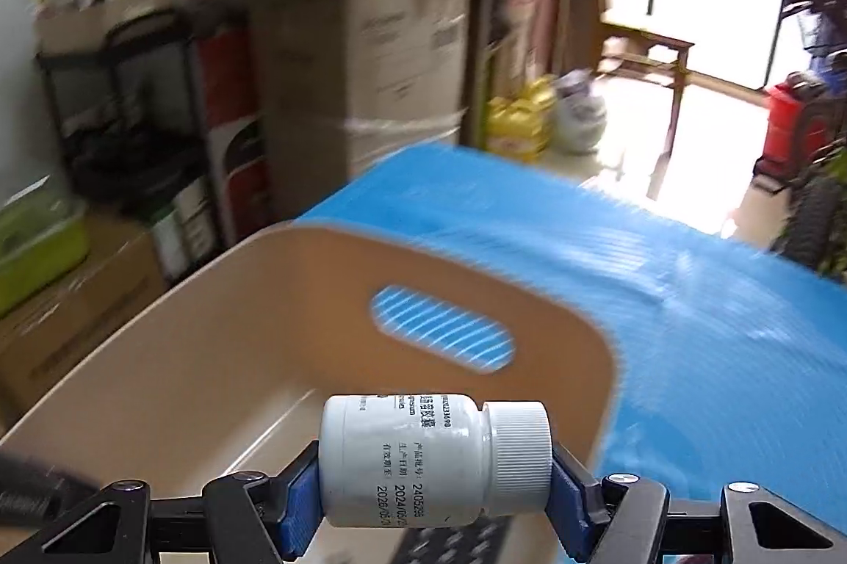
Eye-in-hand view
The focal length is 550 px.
Operator: Holding the camera still, in which sideways direction must the beige bin at (162, 341) be moved to be centred in the image?
Robot: right
Operator: Is the white pill bottle too wide for a 0.053 m grip?
Robot: nope
Operator: In comparison to the beige bin at (162, 341), how is the white pill bottle placed relative to the camera: closer or farther?
Robot: closer
Operator: Which horizontal direction in the frame leads the beige bin at (162, 341) to the white pill bottle?
Robot: right
Operator: Relative to the photo, should the beige bin at (162, 341) be pushed down or up so it arrives at the white pill bottle?
Robot: down
